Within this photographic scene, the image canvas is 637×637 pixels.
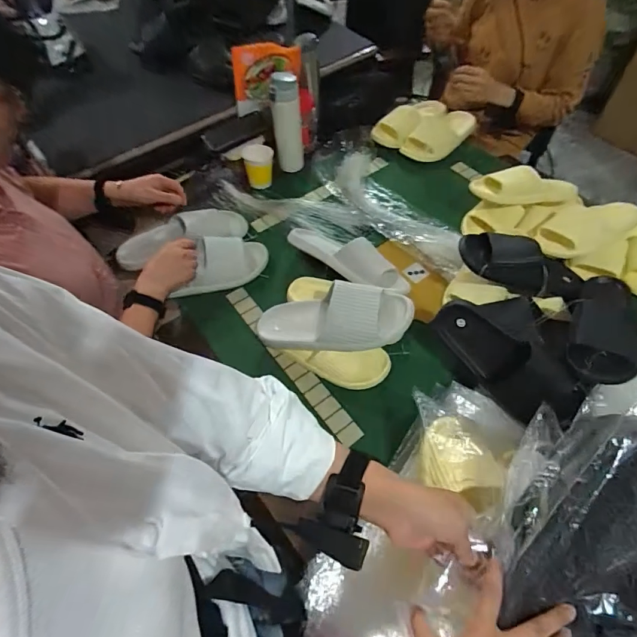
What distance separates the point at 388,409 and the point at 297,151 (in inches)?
25.52

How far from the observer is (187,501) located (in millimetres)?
261

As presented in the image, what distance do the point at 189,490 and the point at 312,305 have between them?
494 mm

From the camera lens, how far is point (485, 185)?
864mm

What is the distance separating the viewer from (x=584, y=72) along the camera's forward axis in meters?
0.995

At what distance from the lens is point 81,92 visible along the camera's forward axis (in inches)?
43.53

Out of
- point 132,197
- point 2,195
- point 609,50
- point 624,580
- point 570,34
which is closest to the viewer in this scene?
point 624,580

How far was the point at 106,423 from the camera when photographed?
23.9 cm

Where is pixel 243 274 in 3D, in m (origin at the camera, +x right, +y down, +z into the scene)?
(-0.145, -0.087, 0.835)

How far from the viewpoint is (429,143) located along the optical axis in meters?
1.023

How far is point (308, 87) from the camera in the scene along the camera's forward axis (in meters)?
0.966

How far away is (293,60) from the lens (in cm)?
92.6

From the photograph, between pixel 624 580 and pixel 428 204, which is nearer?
pixel 624 580

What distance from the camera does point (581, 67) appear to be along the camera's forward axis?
0.995m

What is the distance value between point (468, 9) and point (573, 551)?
130.8cm

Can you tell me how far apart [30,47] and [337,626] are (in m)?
0.760

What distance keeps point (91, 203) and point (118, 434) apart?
2.501 feet

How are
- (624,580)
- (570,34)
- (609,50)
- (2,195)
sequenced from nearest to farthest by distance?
(624,580) → (2,195) → (570,34) → (609,50)

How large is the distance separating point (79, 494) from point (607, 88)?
8.222 ft

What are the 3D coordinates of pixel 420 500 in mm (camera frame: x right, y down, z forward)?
(99, 175, 401)

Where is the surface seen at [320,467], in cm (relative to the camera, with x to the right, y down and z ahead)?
(0.3, 13.9, 39.3)

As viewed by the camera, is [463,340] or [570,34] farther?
[570,34]

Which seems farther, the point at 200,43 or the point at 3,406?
the point at 200,43
